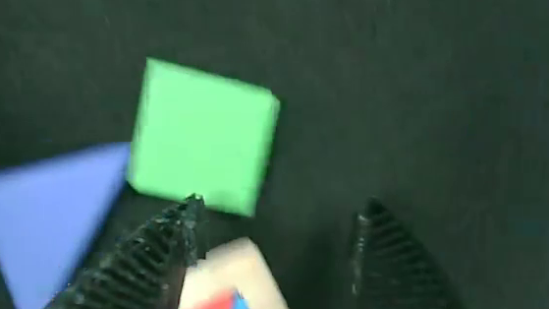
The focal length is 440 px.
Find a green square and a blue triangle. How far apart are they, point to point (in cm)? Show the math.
Green square: at (204, 128), depth ≈ 13.1 cm
Blue triangle: at (42, 211), depth ≈ 13.4 cm
Difference across the image ≈ 5.5 cm
Depth difference = 13.4 - 13.1 = 0.3 cm
Total distance = sqrt(difference across the image^2 + depth difference^2) = sqrt(5.5^2 + 0.3^2) = 5.5 cm
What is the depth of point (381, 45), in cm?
13.8
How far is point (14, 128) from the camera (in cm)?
13.5
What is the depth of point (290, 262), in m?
0.15
